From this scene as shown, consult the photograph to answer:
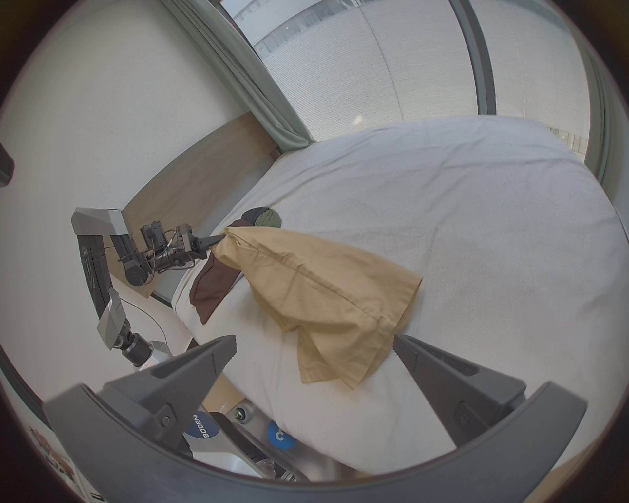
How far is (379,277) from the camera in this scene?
0.292 meters

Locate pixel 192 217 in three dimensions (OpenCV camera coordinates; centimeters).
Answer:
(-72.3, -20.5, 87.2)

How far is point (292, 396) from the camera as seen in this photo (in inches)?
10.36

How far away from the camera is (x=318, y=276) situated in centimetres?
29.4

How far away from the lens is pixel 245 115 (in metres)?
1.063

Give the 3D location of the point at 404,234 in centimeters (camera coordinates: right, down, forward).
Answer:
(20.9, -4.0, 36.4)

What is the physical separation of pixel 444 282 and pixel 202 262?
94.0 cm

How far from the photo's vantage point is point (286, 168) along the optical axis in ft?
3.398

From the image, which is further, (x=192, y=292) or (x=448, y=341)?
(x=192, y=292)

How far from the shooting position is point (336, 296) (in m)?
0.268

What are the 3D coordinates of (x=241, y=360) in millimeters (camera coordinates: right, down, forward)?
(-180, 268, 358)

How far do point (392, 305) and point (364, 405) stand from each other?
0.563 feet

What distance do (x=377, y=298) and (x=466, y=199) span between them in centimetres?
35.8

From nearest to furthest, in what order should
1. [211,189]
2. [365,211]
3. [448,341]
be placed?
[448,341] → [365,211] → [211,189]

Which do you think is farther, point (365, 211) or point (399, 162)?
point (399, 162)

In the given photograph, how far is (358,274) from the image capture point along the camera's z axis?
1.004 feet

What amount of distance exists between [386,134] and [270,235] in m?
0.878

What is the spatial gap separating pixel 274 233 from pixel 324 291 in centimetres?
17.3

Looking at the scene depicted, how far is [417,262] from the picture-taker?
31.0cm

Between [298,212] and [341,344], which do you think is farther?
[298,212]

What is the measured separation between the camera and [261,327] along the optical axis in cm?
39.3

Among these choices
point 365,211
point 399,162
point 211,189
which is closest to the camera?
point 365,211

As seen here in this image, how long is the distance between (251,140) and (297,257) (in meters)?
1.283
